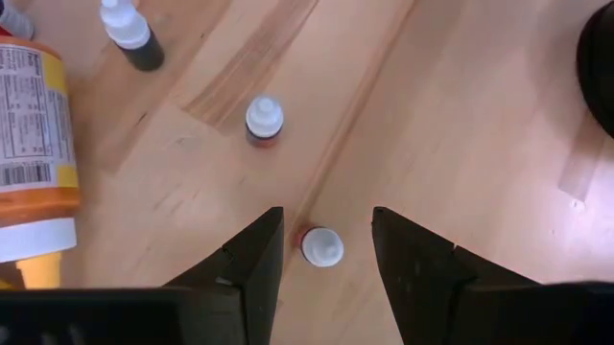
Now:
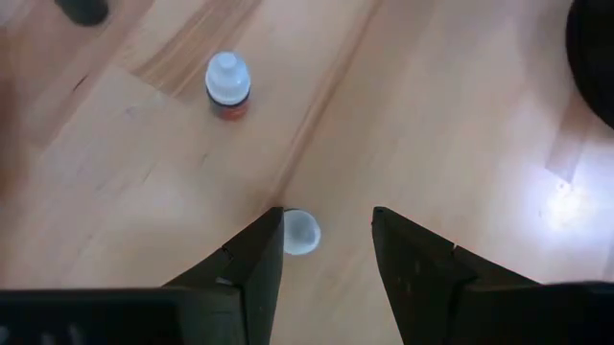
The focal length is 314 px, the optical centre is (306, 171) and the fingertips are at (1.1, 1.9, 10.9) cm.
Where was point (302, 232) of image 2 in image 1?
[327, 247]
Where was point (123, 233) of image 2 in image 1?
[176, 243]
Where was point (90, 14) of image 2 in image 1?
[150, 62]
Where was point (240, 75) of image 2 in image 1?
[276, 116]
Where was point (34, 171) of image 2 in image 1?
[105, 192]
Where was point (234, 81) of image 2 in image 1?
[271, 121]
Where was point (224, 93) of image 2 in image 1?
[261, 129]
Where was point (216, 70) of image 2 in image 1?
[256, 112]
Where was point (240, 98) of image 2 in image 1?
[274, 132]
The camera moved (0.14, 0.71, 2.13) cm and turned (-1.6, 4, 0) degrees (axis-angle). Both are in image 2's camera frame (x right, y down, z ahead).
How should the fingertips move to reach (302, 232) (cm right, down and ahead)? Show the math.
In image 1: (327, 247)
Lens distortion: small
With the camera's turn undone = (327, 247) rotated by (1.6, -4, 0) degrees = (305, 238)
Disparity in y = 238 − 232 = 6 px, too small to triangulate
Depth by eye ≈ 15.1 cm
Right of the camera = (x − centre x) × depth ÷ focal length = (302 − 306) × 15.1 ÷ 314 = -0.2 cm
Down from the camera = (y − centre y) × depth ÷ focal length = (232 − 171) × 15.1 ÷ 314 = 2.9 cm
Offset = (right, down, depth) − fingertips = (-0.2, 2.9, 15.1) − (1.1, 1.9, 10.9) = (-1.3, 1.0, 4.2) cm
Between the fingers? no
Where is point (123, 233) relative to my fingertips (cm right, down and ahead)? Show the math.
In image 1: (176, 243)
Lens distortion: small
With the camera's turn undone = (176, 243) rotated by (1.6, -4, 0) degrees = (150, 236)
Disparity in x = 150 − 123 = 27 px
Pixels from centre = 150 − 306 = -156 px
Depth = (focal length × move right − pixels from centre × move ahead) ÷ disparity = (314 × 0.14 − (-156) × 2.13) ÷ 27 = (43.96 − (-332.28)) ÷ 27 = 376.24 ÷ 27 = 13.9 cm
Right of the camera = (x − centre x) × depth ÷ focal length = (123 − 306) × 13.9 ÷ 314 = -8.1 cm
Down from the camera = (y − centre y) × depth ÷ focal length = (233 − 171) × 13.9 ÷ 314 = 2.7 cm
Offset = (right, down, depth) − fingertips = (-8.1, 2.7, 13.9) − (1.1, 1.9, 10.9) = (-9.2, 0.8, 3.0) cm
Between the fingers? no
